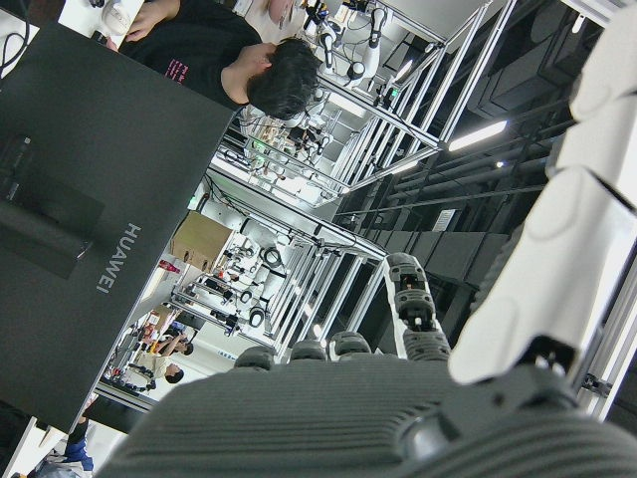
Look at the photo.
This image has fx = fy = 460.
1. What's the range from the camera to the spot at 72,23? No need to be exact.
94 cm.
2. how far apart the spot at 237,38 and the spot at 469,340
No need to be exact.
153 cm.
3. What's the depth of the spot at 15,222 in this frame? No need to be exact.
58 cm.
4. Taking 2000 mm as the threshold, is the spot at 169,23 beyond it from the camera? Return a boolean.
False
